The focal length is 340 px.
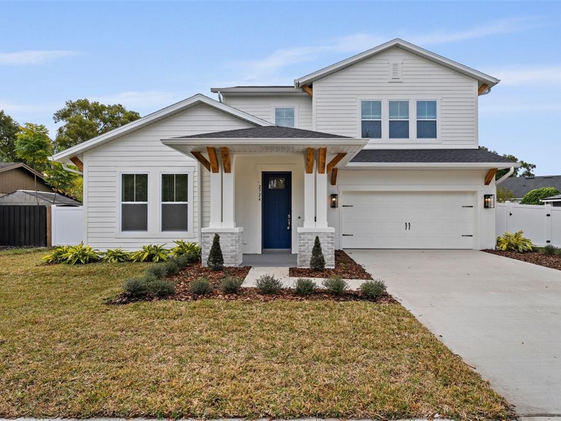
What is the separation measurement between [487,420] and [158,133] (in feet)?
32.8

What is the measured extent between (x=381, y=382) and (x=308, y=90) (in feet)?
36.7

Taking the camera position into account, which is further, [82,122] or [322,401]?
[82,122]

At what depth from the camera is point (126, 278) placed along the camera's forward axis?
7.53 metres

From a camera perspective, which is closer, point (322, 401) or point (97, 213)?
point (322, 401)

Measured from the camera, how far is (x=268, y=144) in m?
7.71

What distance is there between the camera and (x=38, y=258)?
1067 centimetres

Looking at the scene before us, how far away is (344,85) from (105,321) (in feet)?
35.3

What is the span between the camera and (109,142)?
10.2 metres

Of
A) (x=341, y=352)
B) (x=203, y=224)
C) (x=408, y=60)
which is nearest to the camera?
(x=341, y=352)

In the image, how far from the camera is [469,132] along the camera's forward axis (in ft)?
39.7

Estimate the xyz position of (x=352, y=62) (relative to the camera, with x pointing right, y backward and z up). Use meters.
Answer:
(2.57, -12.09, 5.29)

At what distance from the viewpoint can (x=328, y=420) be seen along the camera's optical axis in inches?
96.6

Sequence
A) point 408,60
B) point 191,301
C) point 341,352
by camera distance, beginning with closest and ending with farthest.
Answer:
point 341,352
point 191,301
point 408,60

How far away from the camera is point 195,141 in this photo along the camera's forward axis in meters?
7.67

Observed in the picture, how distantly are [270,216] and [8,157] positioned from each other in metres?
36.1

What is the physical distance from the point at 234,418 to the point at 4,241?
15.8 meters

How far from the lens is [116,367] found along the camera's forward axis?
3.25 meters

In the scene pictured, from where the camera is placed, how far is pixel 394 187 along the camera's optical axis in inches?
456

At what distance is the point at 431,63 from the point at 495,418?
494 inches

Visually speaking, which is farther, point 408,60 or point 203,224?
point 408,60

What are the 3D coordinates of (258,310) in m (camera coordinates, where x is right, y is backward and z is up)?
(-0.32, -4.97, -1.45)

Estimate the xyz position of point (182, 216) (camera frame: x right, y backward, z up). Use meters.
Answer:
(-2.88, -10.14, -0.17)
